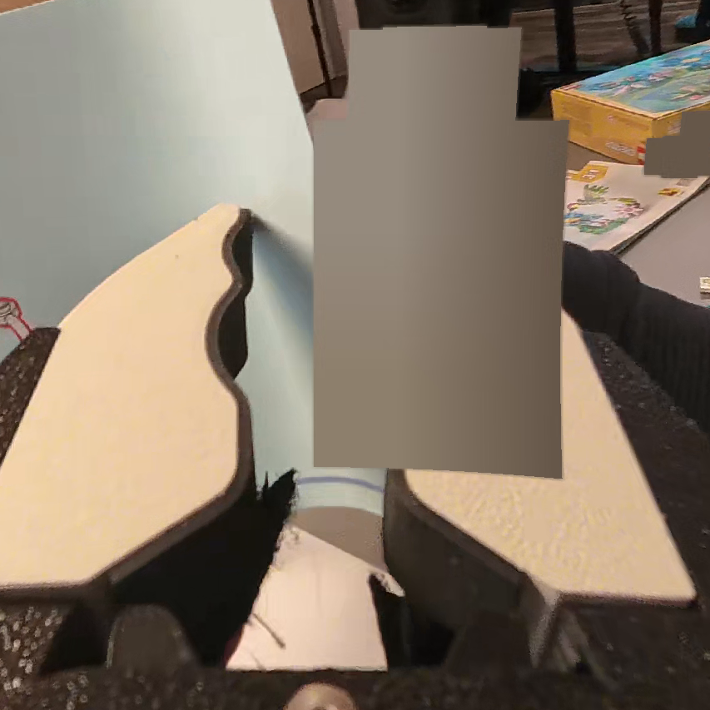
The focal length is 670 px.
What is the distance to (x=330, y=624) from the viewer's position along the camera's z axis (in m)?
0.353

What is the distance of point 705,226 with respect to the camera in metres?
0.589

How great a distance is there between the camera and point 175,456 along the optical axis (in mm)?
76

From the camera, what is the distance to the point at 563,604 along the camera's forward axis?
0.221 feet

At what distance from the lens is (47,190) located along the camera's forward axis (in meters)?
0.146

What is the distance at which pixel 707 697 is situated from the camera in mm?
62

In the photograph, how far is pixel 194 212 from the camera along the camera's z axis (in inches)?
5.60
